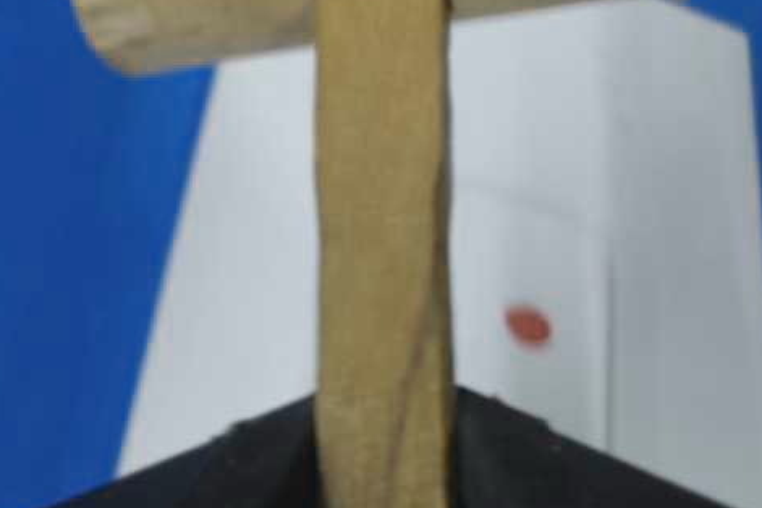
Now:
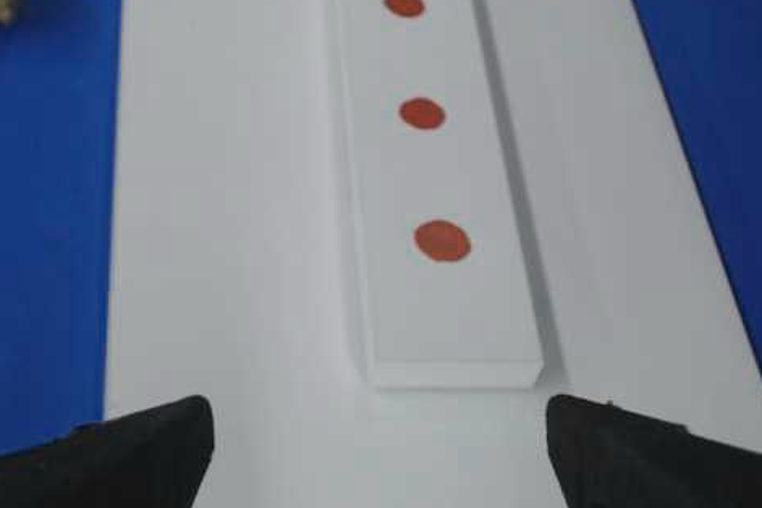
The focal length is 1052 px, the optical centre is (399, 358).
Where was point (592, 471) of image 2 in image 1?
on the gripper
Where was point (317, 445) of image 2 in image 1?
out of view
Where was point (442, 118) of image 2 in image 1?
out of view
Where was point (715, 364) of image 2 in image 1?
out of view
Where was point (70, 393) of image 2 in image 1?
out of view
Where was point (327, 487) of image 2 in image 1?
out of view
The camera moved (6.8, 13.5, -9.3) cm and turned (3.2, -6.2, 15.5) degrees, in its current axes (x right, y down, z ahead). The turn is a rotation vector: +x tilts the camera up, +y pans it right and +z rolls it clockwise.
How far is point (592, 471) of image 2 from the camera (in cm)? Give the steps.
In image 1: it moves with the camera, so can't triangulate
Depth by eye ≈ 13.5 cm
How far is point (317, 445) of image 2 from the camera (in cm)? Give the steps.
In image 1: out of view, so can't triangulate
Depth by eye ≈ 33.6 cm
